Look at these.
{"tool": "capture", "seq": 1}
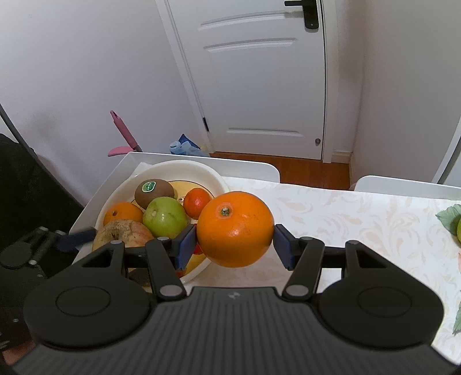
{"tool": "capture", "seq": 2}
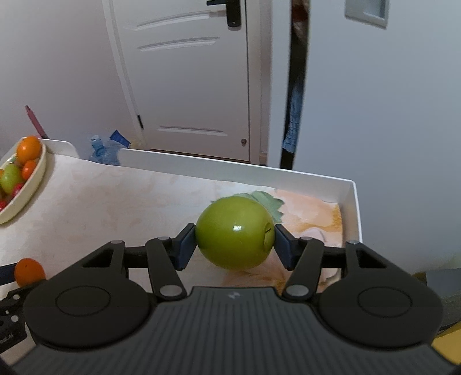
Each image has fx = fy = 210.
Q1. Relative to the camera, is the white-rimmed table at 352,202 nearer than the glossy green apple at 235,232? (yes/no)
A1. No.

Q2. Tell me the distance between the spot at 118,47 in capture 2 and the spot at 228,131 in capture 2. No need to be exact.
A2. 86 centimeters.

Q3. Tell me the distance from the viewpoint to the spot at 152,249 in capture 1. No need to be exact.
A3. 8 centimeters.

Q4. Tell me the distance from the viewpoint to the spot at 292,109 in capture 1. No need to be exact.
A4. 111 centimeters.

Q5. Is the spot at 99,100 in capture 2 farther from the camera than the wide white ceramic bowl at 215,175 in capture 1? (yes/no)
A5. Yes.

